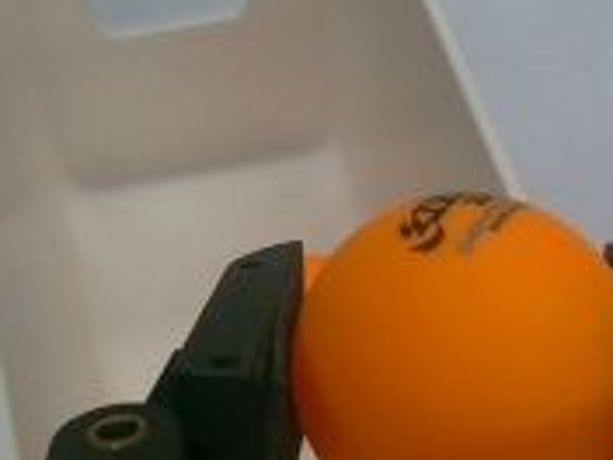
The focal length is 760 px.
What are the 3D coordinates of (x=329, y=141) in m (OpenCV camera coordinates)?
(0.008, -0.028, 0.247)

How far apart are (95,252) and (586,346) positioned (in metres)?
0.183

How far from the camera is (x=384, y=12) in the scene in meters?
0.184

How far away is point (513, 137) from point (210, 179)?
0.106 meters

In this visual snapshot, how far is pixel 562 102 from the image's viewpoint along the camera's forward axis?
27.2cm

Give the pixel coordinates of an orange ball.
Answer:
(468, 367)

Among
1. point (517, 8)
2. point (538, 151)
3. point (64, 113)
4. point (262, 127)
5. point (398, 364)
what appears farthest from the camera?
point (517, 8)

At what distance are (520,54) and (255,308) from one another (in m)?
0.225

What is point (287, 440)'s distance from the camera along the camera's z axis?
8.6 cm

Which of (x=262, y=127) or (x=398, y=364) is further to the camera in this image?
(x=262, y=127)

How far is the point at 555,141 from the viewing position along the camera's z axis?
26.4cm

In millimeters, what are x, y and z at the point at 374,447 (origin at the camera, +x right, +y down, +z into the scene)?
(7, 23, 78)

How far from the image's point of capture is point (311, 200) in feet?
0.800

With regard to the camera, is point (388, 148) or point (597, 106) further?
point (597, 106)

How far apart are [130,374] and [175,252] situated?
0.131 feet

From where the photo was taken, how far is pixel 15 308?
5.84 inches

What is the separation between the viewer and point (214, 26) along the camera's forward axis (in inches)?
8.28

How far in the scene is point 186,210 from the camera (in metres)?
0.242
